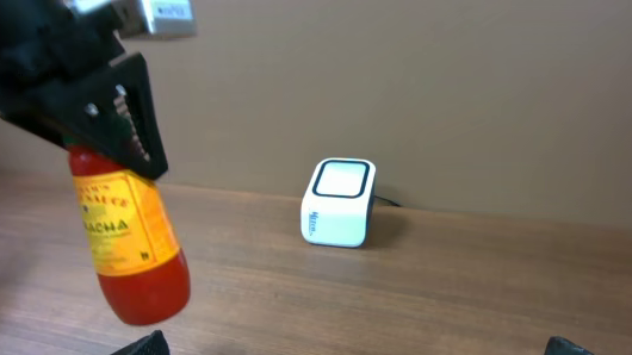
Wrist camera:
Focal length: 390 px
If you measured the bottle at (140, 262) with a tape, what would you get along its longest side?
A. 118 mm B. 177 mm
A. 118 mm
